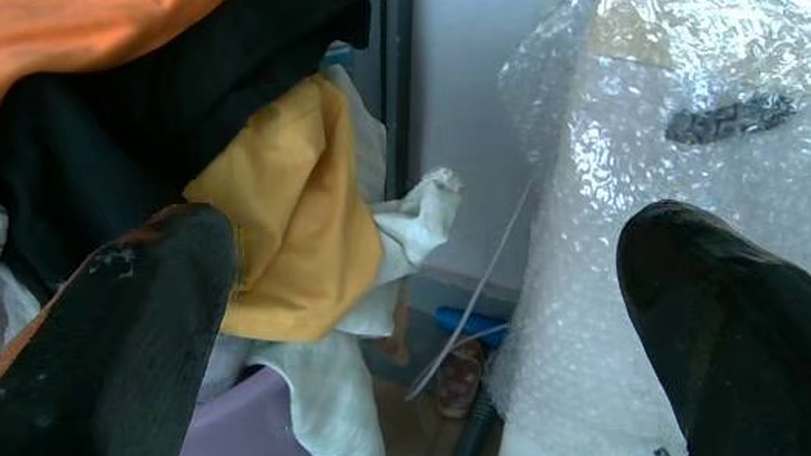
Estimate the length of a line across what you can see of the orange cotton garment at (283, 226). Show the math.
Physical size ≈ 13.4 cm
Opposite edges: (257, 111), (310, 338)
Size in pixels = √((310 − 257)² + (338 − 111)²) = 233 px
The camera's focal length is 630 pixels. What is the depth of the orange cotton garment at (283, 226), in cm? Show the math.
Distance = focal length × physical size / size in pixels = 630 × 13.4 / 233 = 36.2 cm
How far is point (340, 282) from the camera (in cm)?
35.9
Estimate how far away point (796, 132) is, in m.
0.292
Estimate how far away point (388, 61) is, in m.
0.893
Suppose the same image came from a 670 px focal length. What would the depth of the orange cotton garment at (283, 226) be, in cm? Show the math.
Distance = focal length × physical size / size in pixels = 670 × 13.4 / 233 = 38.5 cm
